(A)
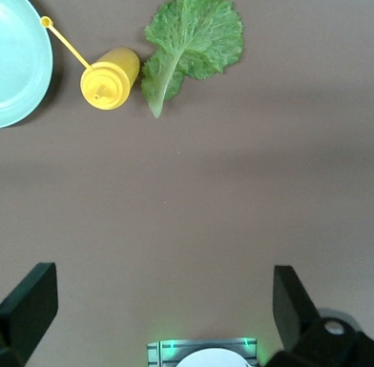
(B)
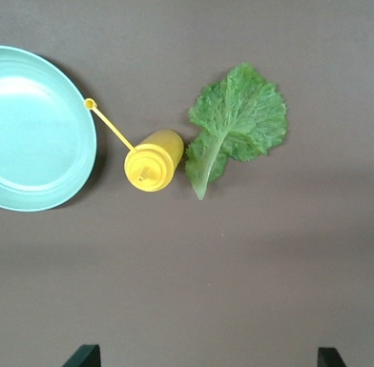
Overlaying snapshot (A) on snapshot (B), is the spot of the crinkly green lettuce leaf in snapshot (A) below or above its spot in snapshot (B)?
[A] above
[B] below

[A] above

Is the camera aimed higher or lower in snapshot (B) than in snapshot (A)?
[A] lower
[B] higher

[B] higher

